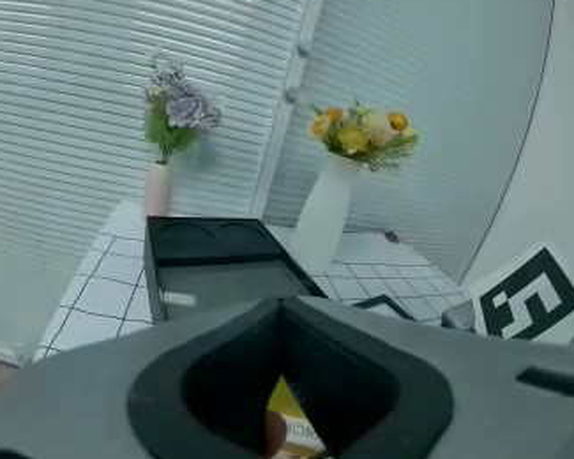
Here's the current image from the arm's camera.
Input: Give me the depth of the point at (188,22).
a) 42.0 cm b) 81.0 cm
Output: a
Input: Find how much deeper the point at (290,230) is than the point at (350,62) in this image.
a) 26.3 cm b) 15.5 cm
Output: b
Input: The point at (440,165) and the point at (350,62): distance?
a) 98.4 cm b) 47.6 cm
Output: b
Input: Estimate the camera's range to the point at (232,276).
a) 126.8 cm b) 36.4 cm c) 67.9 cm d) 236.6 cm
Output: b
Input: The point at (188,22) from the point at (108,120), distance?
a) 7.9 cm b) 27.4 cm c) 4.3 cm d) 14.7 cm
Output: b
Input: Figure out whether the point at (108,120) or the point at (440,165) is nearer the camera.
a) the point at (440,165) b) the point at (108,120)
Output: b
